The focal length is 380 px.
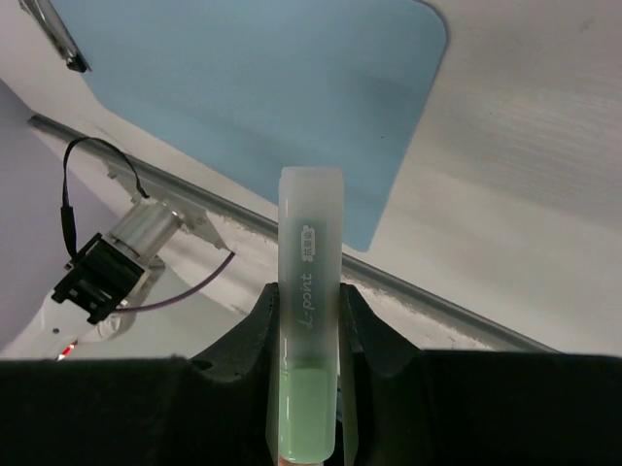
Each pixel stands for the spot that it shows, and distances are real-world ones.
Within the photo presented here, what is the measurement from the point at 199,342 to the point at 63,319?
647mm

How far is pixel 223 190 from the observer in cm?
39.0

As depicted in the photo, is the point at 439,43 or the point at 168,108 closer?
the point at 439,43

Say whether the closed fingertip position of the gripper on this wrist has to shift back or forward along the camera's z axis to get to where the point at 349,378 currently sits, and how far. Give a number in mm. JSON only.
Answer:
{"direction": "back", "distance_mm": 49}

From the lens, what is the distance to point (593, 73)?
4.85 inches

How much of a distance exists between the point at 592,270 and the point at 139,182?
47.8cm

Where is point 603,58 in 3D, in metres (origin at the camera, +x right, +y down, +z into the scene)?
(0.090, -0.056, 0.119)

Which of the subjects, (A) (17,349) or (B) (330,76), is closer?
(B) (330,76)

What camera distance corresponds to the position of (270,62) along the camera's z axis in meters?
0.202

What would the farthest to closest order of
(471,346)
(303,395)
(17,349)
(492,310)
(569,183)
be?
(17,349) > (471,346) > (492,310) > (569,183) > (303,395)

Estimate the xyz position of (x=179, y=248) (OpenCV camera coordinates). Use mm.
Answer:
(-271, 25, 758)

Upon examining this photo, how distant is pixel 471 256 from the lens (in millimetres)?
243

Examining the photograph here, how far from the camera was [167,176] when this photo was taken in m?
0.448

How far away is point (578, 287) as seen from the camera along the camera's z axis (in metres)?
0.210

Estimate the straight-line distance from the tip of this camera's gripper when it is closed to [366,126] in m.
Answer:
0.101

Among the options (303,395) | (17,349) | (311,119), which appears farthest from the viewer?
(17,349)

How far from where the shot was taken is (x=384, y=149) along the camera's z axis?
20.7 cm

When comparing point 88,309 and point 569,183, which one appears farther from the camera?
point 88,309

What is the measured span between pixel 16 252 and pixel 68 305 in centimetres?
35.3

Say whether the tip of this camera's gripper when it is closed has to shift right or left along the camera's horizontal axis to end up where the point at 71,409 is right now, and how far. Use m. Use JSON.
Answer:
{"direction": "left", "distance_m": 0.018}

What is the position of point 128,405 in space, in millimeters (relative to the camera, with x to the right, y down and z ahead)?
(-17, 15, 34)

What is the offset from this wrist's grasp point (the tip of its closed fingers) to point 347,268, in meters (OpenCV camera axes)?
(0.032, 0.008, 0.216)

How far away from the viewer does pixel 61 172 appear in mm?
689

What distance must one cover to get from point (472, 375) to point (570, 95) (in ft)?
0.457

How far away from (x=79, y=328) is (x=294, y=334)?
411 millimetres

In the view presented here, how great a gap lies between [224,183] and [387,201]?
0.185 m

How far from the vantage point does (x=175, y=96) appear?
0.289m
